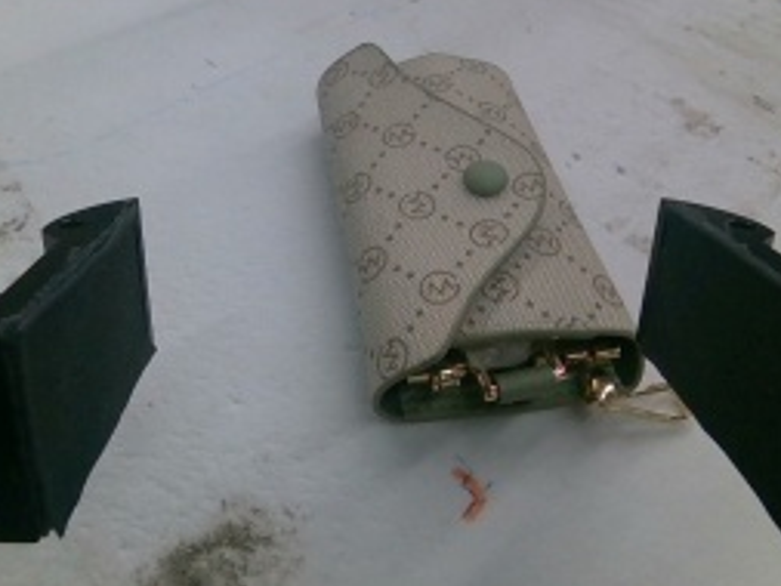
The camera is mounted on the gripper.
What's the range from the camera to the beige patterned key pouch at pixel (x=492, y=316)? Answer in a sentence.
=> The beige patterned key pouch at pixel (x=492, y=316) lies at roughly 5.5 in from the camera.
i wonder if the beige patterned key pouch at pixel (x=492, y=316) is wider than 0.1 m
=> nope
